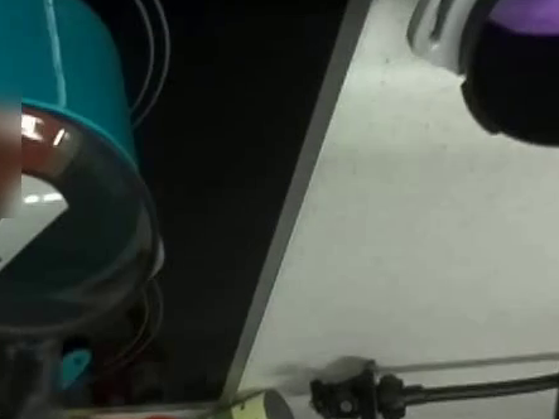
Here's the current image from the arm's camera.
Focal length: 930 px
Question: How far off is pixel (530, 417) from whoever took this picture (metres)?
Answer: 0.744 metres

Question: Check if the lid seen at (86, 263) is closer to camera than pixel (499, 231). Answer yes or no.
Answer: yes

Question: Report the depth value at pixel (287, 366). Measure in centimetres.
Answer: 63.4 centimetres

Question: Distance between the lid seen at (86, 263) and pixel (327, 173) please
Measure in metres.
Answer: 0.166 metres

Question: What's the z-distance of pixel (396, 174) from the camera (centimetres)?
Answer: 49.4 centimetres

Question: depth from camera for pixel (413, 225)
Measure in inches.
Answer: 20.9 inches

